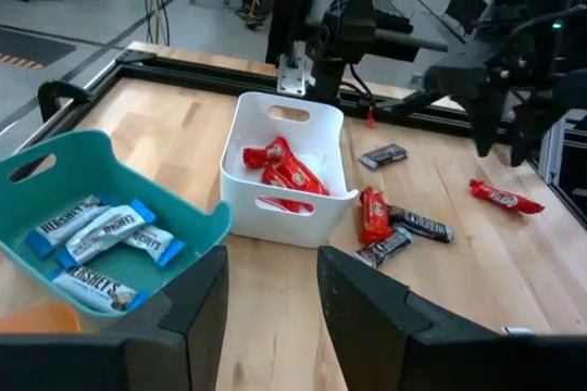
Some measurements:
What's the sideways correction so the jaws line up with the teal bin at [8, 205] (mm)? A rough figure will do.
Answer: 226 mm left
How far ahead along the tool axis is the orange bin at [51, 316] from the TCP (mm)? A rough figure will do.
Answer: about 92 mm
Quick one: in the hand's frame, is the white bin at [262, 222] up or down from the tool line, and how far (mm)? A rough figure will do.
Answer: 91 mm down
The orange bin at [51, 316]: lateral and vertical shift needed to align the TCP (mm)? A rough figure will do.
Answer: 135 mm left and 95 mm down
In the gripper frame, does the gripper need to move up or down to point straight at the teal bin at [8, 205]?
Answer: down
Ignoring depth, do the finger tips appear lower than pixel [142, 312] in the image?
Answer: no
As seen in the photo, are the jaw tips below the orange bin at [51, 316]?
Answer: no
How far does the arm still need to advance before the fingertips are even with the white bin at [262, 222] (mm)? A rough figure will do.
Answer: about 236 mm
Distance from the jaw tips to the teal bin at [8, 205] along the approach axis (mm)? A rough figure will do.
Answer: about 202 mm
